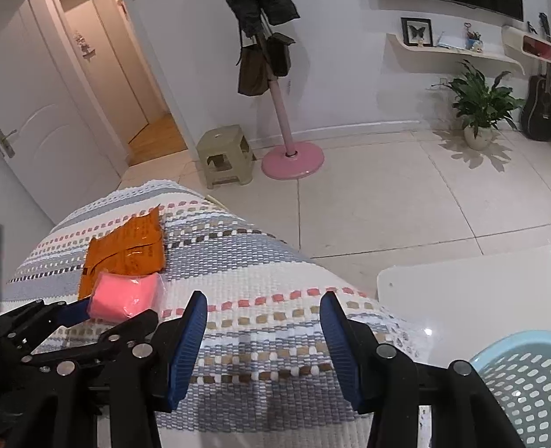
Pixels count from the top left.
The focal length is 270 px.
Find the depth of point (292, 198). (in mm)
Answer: The depth of point (292, 198) is 1360 mm.
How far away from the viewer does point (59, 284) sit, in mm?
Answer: Looking through the camera, point (59, 284) is about 245 mm away.
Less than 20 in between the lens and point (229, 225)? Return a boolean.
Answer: true
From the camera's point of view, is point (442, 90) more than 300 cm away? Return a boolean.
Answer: false
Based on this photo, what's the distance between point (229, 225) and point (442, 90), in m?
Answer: distance from point (229, 225) to point (442, 90) is roughly 1.751 m
